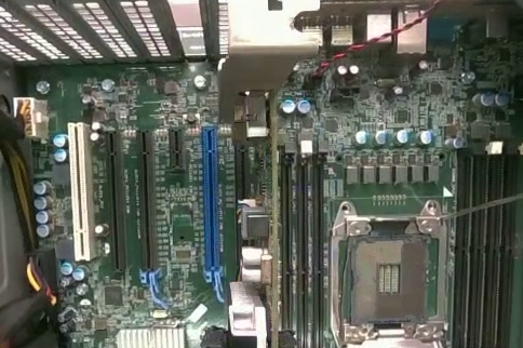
Q1. Is the square CPU socket at (389, 268) skinnier than 9cm? (Y/N)
A1. Y

Q2. Identify the direction, left or right, in which the motherboard at (396, 142) must move to be horizontally centred in the picture.
A2. left

Q3. To head to the square CPU socket at (389, 268), should the motherboard at (396, 142) move down or up in the image?
A3. down

